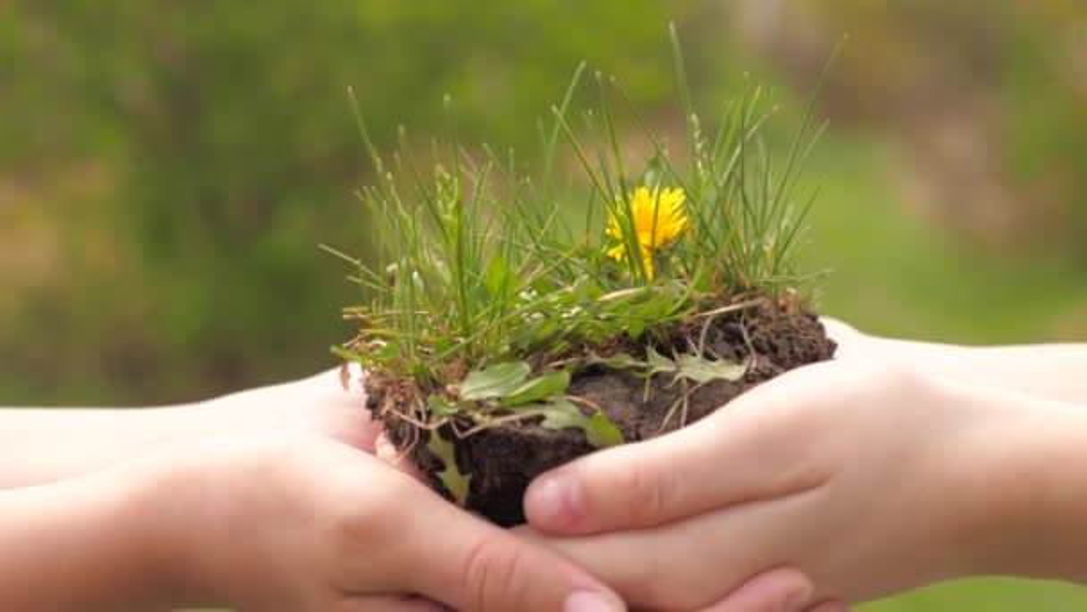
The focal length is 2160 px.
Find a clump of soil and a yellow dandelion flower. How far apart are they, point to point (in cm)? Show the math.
Clump of soil: at (615, 399), depth ≈ 59.9 cm
Yellow dandelion flower: at (649, 224), depth ≈ 63.5 cm
Difference in the image plane ≈ 5.1 cm
Depth difference = 63.5 − 59.9 = 3.6 cm
Total distance = √(difference in the image plane² + depth difference²) = √(5.1² + 3.6²) = 6.2 cm
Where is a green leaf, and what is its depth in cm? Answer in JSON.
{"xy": [578, 419], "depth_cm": 58.3}
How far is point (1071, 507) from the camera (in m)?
0.637
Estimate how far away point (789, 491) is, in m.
0.591
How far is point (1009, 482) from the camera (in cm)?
62.7
